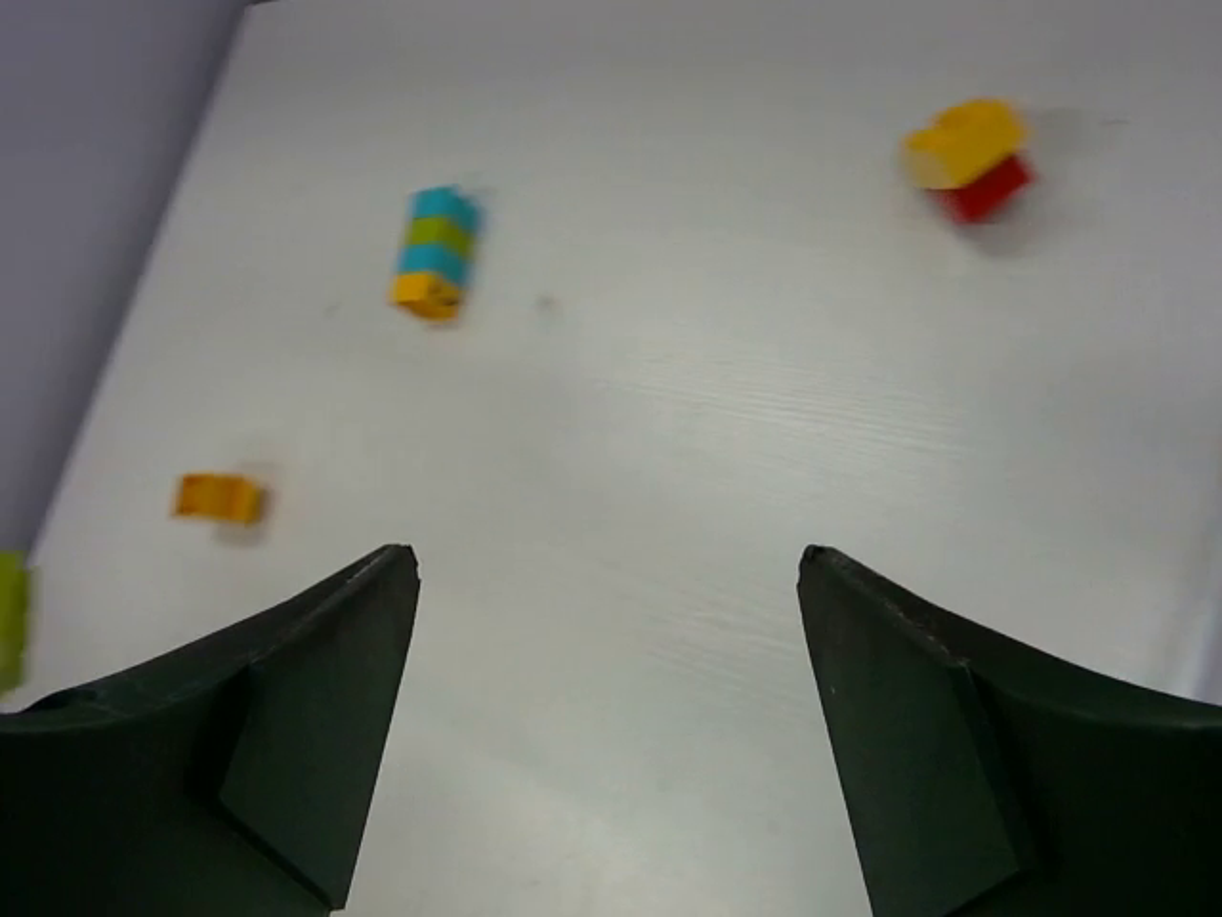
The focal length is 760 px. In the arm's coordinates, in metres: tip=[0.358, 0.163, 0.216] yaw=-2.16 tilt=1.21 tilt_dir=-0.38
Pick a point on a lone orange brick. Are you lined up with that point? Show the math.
Lone orange brick: pixel (222, 497)
Spot straight below the gripper: (842, 630)
Error right in the image ≈ -0.399 m
Error up in the image ≈ 0.100 m
Image right, in the arm's axes = (cos(yaw), sin(yaw)) = (cos(-2.16), sin(-2.16)) = (-0.556, -0.831)
Image up, in the arm's axes = (-sin(yaw), cos(yaw)) = (0.831, -0.556)
Move = error right × image right + error up × image up = -0.399 × (-0.556, -0.831) + 0.100 × (0.831, -0.556) = (0.305, 0.276) m
Target = tip + move = (0.358, 0.163) + (0.305, 0.276) = (0.663, 0.439) m
Length of the move = √(0.305² + 0.276²) = 0.411 m
Lined up (within 0.02 m)? 0.411 ≥ 0.02, so no
